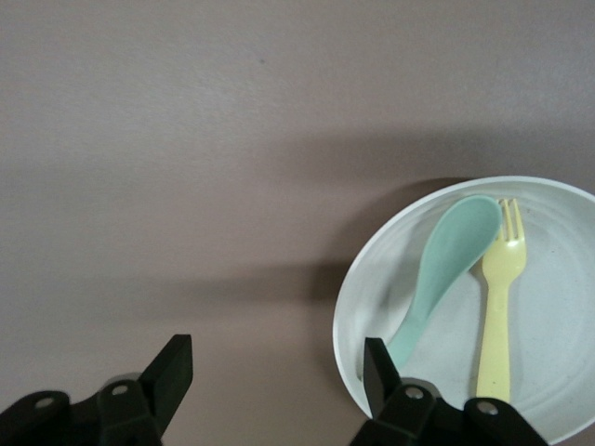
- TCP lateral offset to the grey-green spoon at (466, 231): 11 cm to the right.
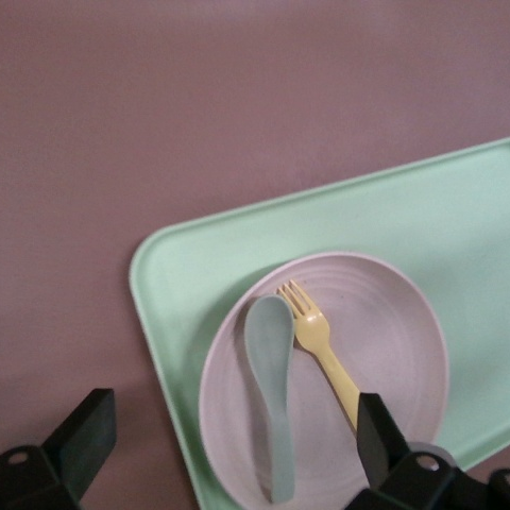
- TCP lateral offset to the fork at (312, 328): 4 cm to the right.
